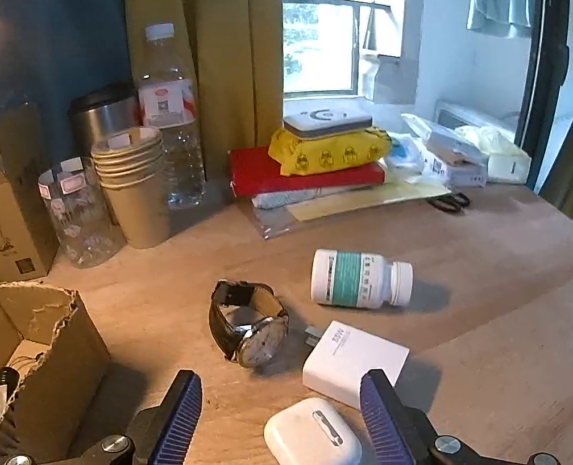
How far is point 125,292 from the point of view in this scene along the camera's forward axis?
0.299 m

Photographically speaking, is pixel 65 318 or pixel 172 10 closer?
pixel 65 318

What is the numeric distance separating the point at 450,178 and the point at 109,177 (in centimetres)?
40.9

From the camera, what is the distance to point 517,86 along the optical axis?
1.752m

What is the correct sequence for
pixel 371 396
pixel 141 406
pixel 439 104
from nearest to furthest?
pixel 371 396 < pixel 141 406 < pixel 439 104

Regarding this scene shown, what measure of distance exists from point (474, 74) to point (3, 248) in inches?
104.76

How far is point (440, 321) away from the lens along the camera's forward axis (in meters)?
0.258

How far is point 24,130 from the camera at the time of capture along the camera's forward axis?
297 millimetres

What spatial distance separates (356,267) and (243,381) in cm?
11.6

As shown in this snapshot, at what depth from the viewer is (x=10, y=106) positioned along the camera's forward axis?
29.3 centimetres

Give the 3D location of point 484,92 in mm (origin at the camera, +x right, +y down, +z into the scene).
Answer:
(1356, -1026, 2031)

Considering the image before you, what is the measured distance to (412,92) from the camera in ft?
6.929

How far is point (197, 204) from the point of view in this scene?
0.429 m

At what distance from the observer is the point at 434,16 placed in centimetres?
181.5

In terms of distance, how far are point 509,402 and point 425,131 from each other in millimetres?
366

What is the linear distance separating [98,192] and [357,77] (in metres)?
2.205

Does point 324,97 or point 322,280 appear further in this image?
point 324,97

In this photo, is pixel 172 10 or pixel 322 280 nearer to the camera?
pixel 322 280

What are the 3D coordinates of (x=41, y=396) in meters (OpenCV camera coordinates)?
(-0.137, 0.085, 0.143)

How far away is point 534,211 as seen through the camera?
1.323 ft

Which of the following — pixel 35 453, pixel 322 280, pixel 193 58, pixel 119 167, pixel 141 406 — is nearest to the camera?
pixel 35 453

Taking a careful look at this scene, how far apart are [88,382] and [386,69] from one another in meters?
2.272

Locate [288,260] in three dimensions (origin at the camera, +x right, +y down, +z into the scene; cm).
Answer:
(0.2, 2.7, 33.1)
